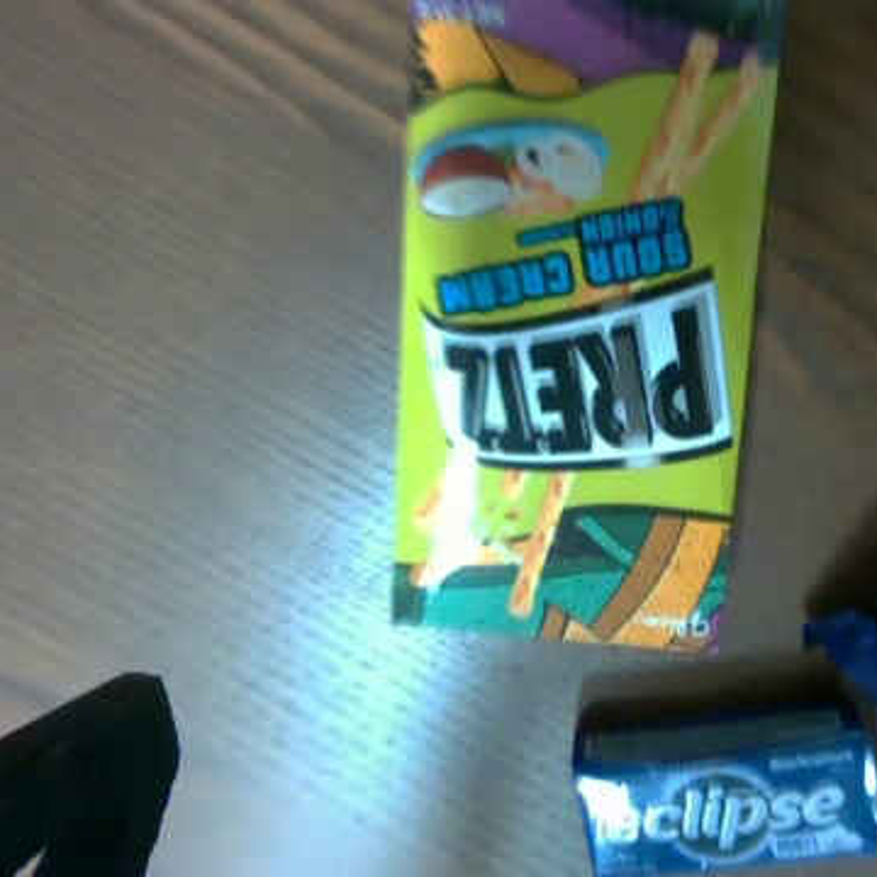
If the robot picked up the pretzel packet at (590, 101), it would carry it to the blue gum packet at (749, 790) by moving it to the right in the frame.
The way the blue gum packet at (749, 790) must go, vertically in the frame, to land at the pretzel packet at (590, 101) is up.
